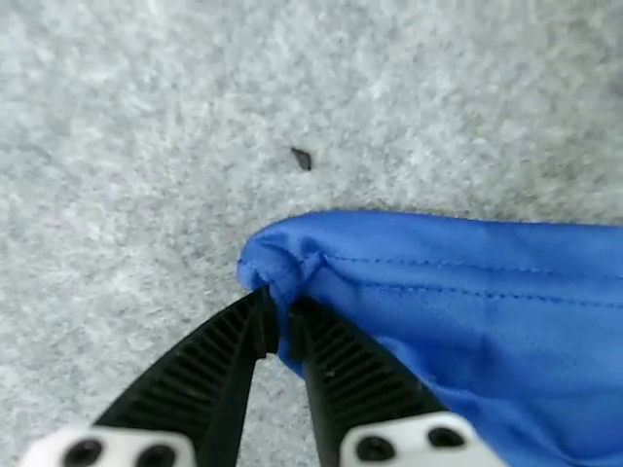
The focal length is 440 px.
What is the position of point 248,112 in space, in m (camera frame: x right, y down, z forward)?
(-0.011, -0.026, 0.101)

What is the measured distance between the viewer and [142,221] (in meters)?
0.113

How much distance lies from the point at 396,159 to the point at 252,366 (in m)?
0.062

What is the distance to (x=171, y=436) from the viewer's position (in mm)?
75

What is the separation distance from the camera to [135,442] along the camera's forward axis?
0.073m

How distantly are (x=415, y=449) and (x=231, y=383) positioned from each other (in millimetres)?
38

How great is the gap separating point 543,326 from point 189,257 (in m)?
0.095

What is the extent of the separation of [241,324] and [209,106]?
5.3 cm

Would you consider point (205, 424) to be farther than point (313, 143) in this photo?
No

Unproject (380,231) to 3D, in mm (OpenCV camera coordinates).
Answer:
(20, 1, 110)

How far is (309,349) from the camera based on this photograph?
101 millimetres

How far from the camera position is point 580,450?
5.14 inches

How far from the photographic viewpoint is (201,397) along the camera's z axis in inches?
3.43

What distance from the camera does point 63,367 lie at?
0.135 metres

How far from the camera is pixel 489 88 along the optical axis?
0.098 meters

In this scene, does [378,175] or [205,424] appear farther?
[378,175]

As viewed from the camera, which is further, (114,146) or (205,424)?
(114,146)

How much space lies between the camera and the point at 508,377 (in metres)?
0.122

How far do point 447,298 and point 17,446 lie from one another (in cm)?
15.1

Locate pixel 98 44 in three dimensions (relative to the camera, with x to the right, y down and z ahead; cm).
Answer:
(-4.2, -3.9, 9.4)

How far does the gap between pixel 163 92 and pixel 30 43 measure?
0.029 metres
